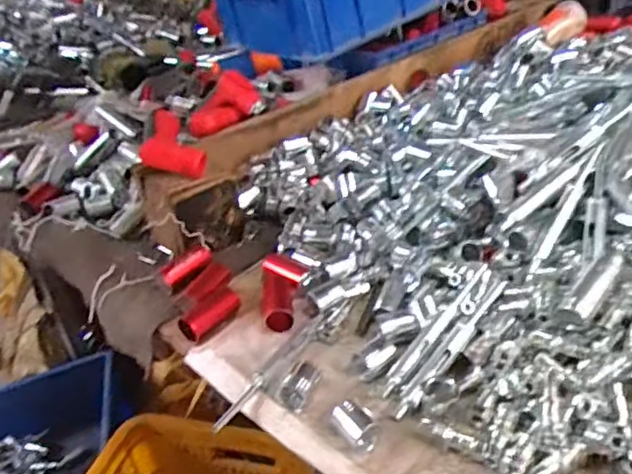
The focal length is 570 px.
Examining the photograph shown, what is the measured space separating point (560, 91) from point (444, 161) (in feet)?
0.60

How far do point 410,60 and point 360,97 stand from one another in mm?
133

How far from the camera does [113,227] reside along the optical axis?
76.7cm

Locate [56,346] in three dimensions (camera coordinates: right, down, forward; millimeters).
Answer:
(-529, 223, 1186)

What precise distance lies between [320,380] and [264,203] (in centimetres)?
31.3

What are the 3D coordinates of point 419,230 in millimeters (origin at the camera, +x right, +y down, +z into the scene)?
(115, -8, 633)

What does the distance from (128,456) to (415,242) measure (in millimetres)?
550

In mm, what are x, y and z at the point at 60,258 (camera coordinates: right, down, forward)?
(-319, 27, 727)

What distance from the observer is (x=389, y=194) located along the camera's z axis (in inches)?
28.79

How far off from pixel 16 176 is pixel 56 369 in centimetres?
46.8

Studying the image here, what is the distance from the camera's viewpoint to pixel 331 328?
55.9cm

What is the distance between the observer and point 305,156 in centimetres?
80.3

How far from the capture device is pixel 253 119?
30.23 inches

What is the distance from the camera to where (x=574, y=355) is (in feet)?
1.48

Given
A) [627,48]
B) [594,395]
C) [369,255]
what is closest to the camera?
[594,395]

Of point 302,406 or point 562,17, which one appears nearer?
point 302,406

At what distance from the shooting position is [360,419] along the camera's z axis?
0.45m

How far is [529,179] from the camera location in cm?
57.2

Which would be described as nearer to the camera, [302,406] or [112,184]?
[302,406]

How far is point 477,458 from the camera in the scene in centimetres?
42.0

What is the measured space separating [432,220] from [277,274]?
18.8cm

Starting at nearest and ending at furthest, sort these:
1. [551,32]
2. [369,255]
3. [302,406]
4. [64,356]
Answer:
[302,406] → [369,255] → [551,32] → [64,356]

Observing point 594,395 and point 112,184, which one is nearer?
point 594,395
